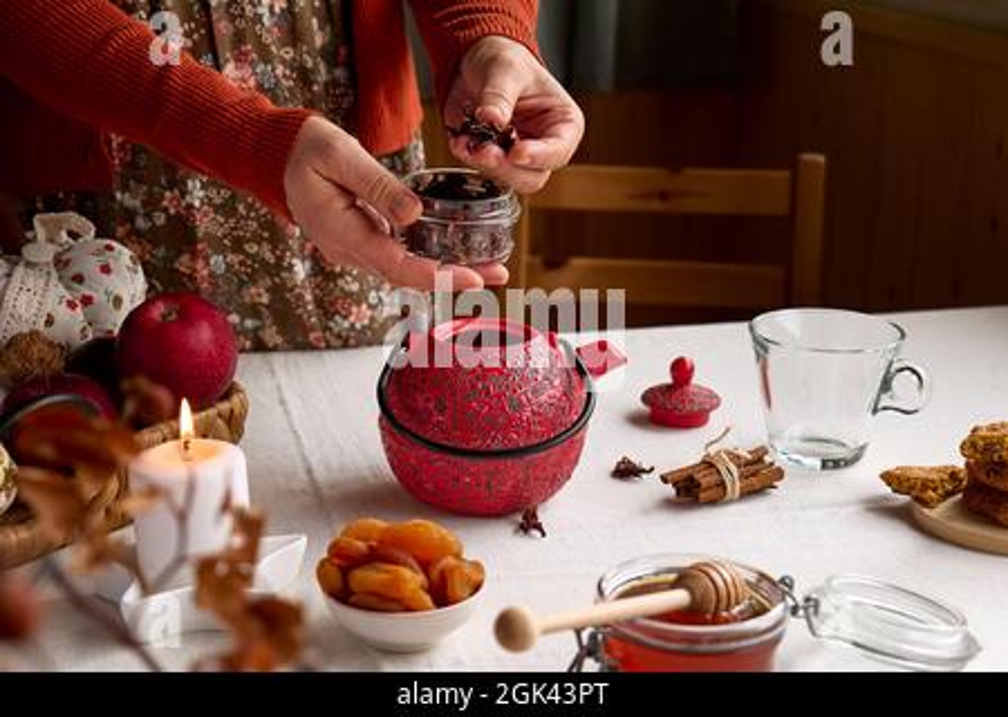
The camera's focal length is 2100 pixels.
Is the glass mug nearer to the point the photo was taken from than the white bowl? Reply YES or NO.
NO
Let me know the depth of the honey jar at <769, 617>.
1.09 m
how far away is the red ball-shaped teapot at <487, 413> from the camera in this shot
1.28 m
Of the two, the wooden honey dipper and the point at <337, 366>, which is closest to the camera?
the wooden honey dipper
Say the depth of the point at <706, 482>.
1.33 m
